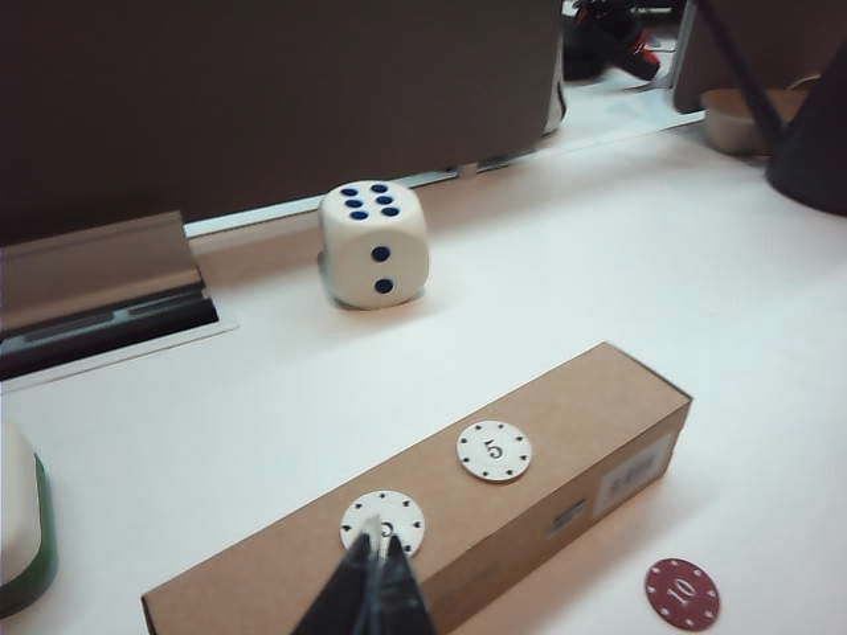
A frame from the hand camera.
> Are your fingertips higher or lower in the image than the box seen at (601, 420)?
The fingertips are lower in the image.
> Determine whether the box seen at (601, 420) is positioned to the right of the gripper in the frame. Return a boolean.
true
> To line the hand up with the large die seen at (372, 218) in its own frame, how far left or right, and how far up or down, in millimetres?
The gripper should go 43 mm left and 80 mm down.
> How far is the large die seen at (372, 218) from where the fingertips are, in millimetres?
394 mm from the fingertips.
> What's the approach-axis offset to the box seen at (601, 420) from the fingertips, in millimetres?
Estimated 200 mm.
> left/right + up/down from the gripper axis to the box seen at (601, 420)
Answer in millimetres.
In the gripper's frame, pointing the fingers straight at the box seen at (601, 420) calls for a shift of 99 mm right and 131 mm down.
